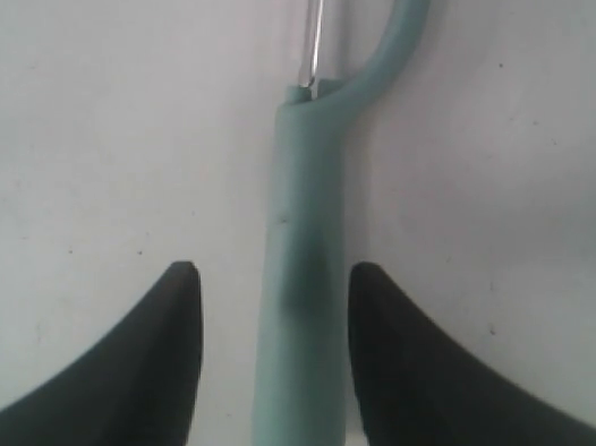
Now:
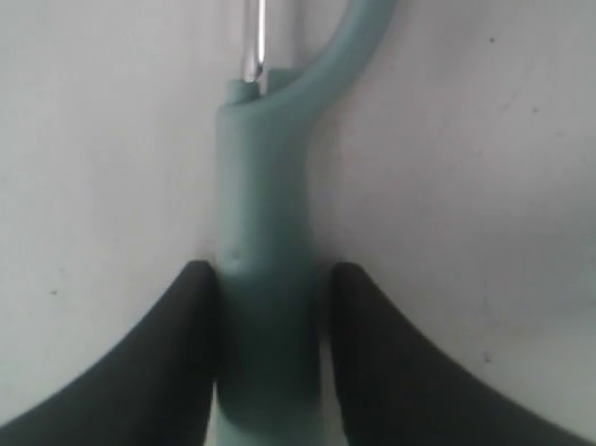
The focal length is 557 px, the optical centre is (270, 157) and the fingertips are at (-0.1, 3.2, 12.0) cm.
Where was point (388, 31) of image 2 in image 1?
[414, 56]
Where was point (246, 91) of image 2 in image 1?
[301, 94]
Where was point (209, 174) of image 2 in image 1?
[265, 165]
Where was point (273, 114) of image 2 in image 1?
[322, 113]
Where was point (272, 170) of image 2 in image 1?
[318, 157]
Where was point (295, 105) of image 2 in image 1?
[338, 107]
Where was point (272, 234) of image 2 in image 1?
[314, 210]
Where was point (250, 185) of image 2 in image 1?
[300, 169]
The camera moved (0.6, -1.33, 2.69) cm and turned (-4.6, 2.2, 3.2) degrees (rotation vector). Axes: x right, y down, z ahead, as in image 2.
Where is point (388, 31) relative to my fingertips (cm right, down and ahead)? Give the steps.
In image 1: (414, 56)
Lens distortion: small
Without the rotation = (414, 56) rotated by (4.6, -2.2, -3.2) degrees = (387, 3)
Disparity in y = 3 - 31 = -28 px
Pixels from centre = 3 - 157 = -154 px
Depth = (focal length · move down - pixels from centre · move ahead) / disparity = (557 · (-1.33) - (-154) · 2.69) / (-28) = (-740.81 - (-414.26)) / (-28) = -326.55 / (-28) = 11.7 cm
Right of the camera = (x - centre x) · depth / focal length = (388 - 270) · 11.7 / 557 = 2.5 cm
Down from the camera = (y - centre y) · depth / focal length = (31 - 157) · 11.7 / 557 = -2.6 cm
From the fingertips = (right, down, depth) - fingertips = (2.5, -2.6, 11.7) - (-0.1, 3.2, 12.0) = (2.6, -5.8, -0.3) cm
Between the fingers? no
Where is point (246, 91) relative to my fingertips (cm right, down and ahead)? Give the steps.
In image 1: (301, 94)
Lens distortion: small
Without the rotation = (301, 94) rotated by (4.6, -2.2, -3.2) degrees = (275, 47)
Disparity in y = 47 - 91 = -44 px
Pixels from centre = 47 - 157 = -110 px
Depth = (focal length · move down - pixels from centre · move ahead) / disparity = (557 · (-1.33) - (-110) · 2.69) / (-44) = (-740.81 - (-295.9)) / (-44) = -444.91 / (-44) = 10.1 cm
Right of the camera = (x - centre x) · depth / focal length = (246 - 270) · 10.1 / 557 = -0.4 cm
Down from the camera = (y - centre y) · depth / focal length = (91 - 157) · 10.1 / 557 = -1.2 cm
From the fingertips = (right, down, depth) - fingertips = (-0.4, -1.2, 10.1) - (-0.1, 3.2, 12.0) = (-0.3, -4.4, -1.9) cm
Between the fingers? no
